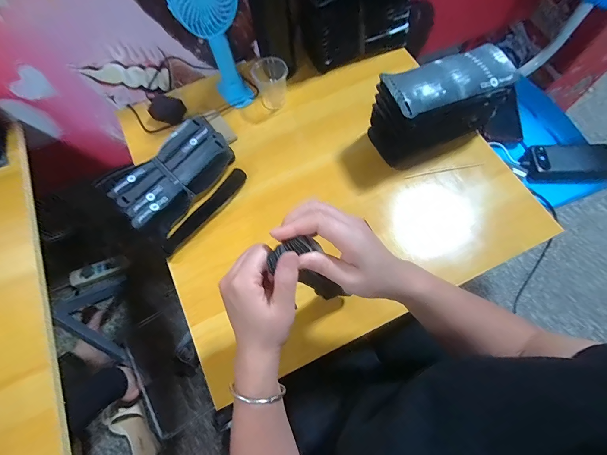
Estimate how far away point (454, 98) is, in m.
0.41
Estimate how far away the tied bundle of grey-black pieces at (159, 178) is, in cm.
48.9
